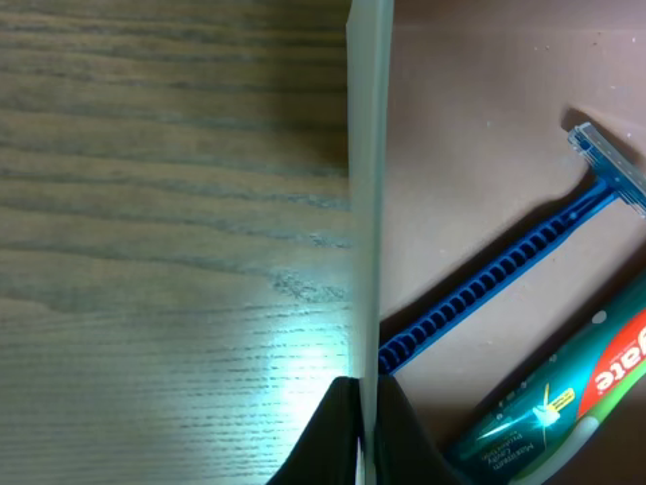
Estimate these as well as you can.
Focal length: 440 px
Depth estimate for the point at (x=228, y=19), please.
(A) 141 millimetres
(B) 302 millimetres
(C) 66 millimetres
(A) 141 millimetres
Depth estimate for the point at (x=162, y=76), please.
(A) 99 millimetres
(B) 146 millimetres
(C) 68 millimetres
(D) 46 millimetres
(B) 146 millimetres
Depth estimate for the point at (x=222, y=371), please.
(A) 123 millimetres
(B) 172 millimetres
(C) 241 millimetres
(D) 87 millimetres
(B) 172 millimetres
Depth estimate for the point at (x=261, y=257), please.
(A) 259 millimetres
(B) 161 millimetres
(B) 161 millimetres
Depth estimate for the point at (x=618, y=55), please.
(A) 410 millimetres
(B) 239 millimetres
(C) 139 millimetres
(C) 139 millimetres
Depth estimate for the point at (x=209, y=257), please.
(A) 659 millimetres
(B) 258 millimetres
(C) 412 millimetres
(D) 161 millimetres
(D) 161 millimetres
